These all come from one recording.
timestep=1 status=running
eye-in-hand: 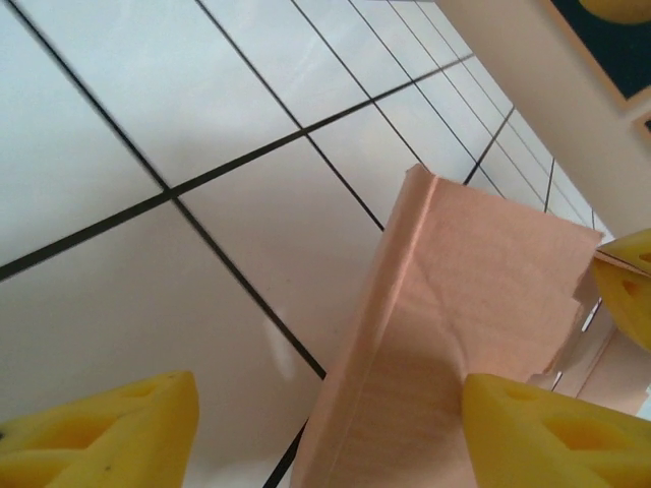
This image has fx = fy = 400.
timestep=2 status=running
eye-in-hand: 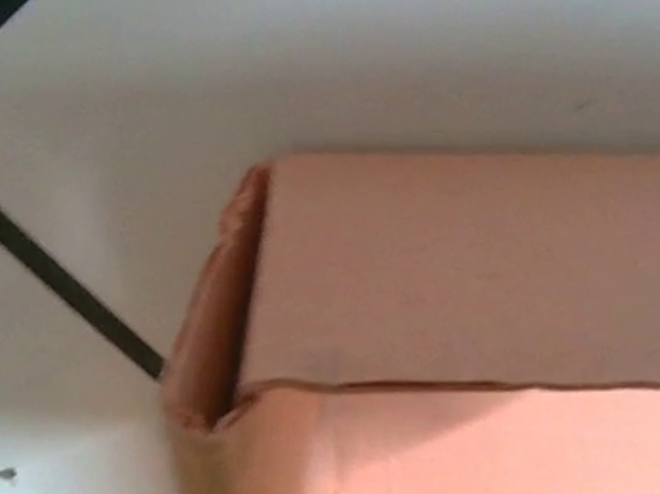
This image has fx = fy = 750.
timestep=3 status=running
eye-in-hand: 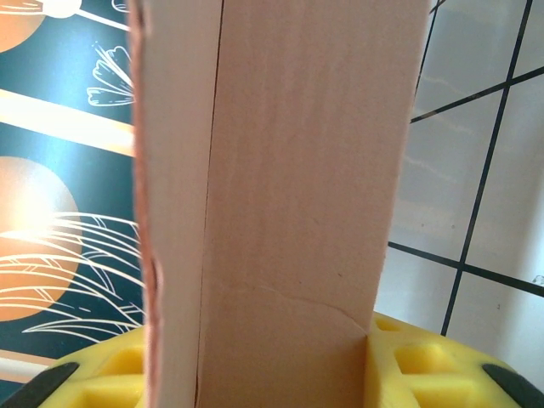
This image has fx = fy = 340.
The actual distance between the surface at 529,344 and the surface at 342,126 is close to 0.13 meters.
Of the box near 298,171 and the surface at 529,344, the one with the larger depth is the surface at 529,344.
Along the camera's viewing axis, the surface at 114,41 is 0.47 meters out.
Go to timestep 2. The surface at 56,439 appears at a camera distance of 0.11 meters.
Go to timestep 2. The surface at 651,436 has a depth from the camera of 0.11 meters.
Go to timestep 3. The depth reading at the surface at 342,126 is 0.07 meters.
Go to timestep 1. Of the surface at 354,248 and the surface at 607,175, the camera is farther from the surface at 607,175.
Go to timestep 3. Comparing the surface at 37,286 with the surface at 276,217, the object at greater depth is the surface at 37,286.
